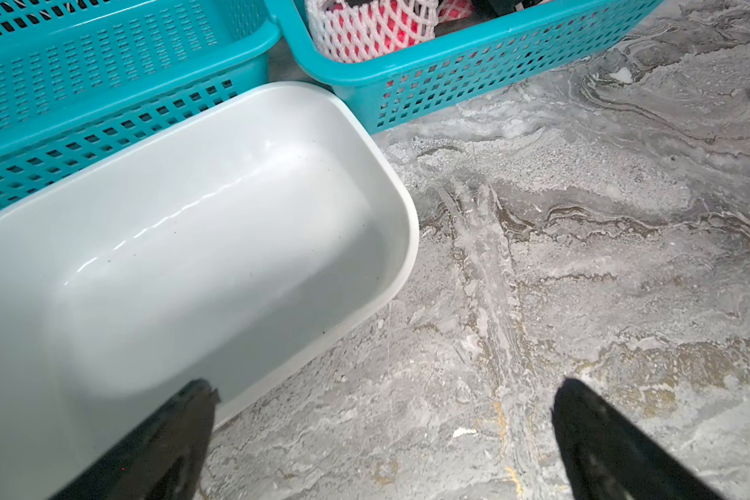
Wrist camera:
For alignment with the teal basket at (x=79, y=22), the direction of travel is left.
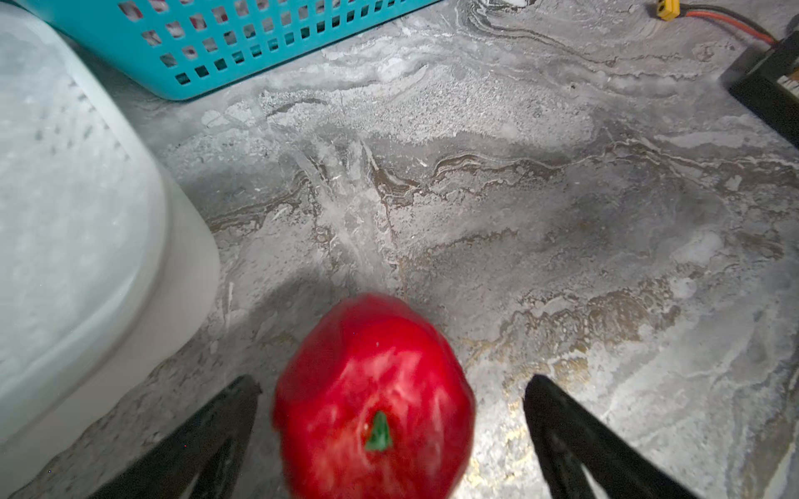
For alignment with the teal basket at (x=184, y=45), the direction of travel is left.
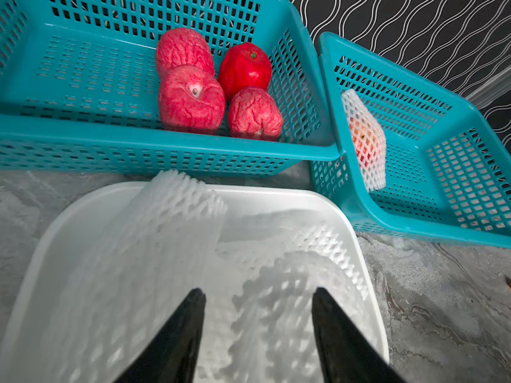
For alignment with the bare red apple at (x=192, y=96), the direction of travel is left.
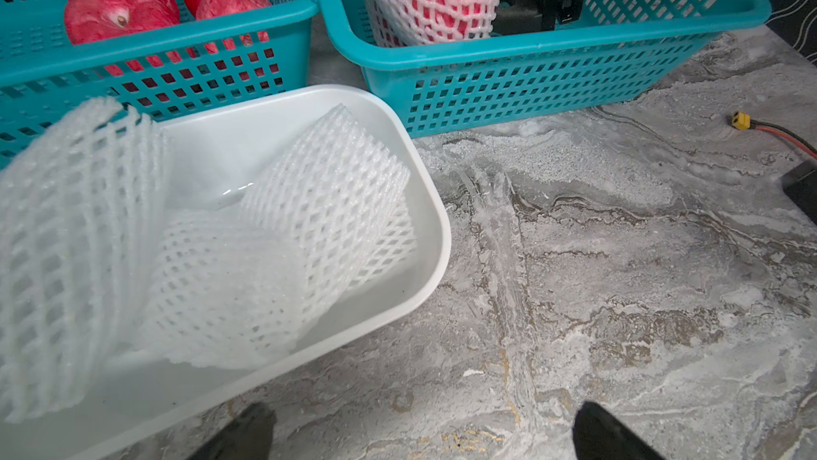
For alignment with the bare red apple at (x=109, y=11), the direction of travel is left.
